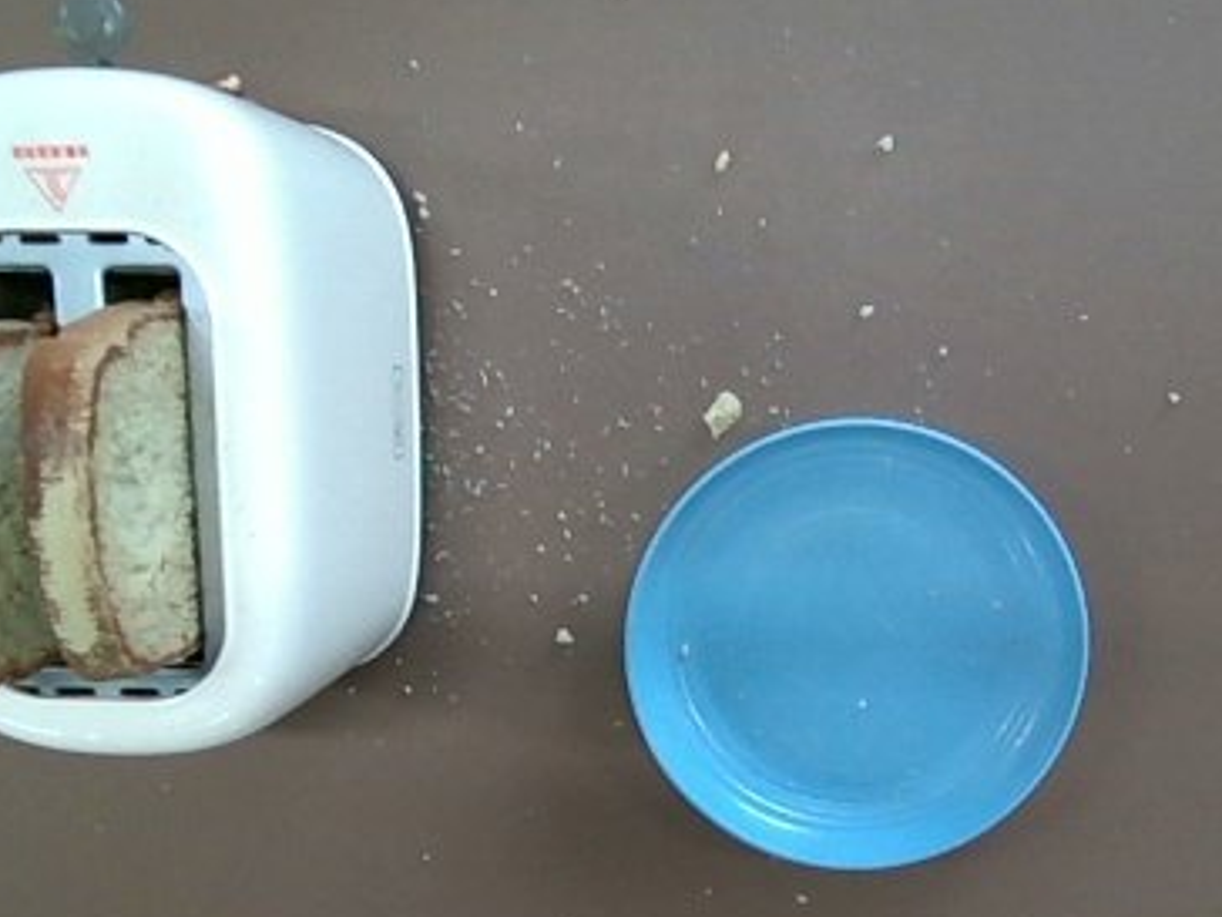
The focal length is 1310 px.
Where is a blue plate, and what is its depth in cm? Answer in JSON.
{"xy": [857, 639], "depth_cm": 57.3}
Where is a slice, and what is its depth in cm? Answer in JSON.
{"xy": [112, 488], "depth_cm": 36.1}
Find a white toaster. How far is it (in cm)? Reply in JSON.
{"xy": [75, 193], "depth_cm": 39.8}
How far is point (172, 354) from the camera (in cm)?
39.9
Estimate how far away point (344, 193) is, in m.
0.475
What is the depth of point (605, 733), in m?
0.591
